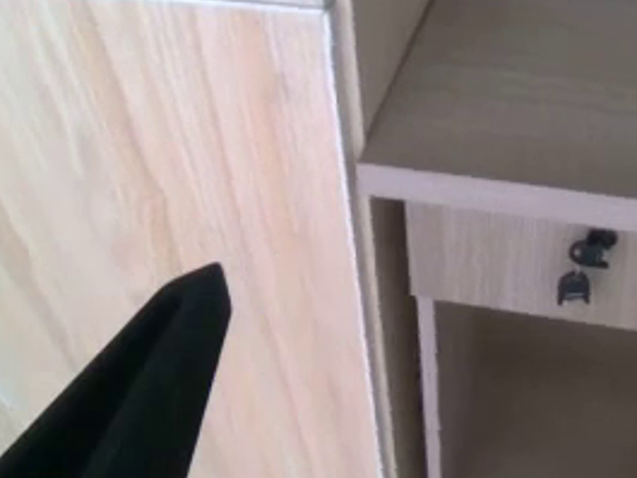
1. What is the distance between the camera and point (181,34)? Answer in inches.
Roughly 20.5 inches from the viewpoint.
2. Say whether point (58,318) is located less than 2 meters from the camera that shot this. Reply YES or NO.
YES.
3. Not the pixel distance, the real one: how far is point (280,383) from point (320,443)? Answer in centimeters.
Just about 10.6 centimeters.
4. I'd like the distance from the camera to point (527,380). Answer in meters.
1.065 meters, roughly.
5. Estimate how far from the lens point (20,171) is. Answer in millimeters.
Roughly 679 millimeters from the viewpoint.
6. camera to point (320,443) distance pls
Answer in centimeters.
Depth: 83.2 centimeters.
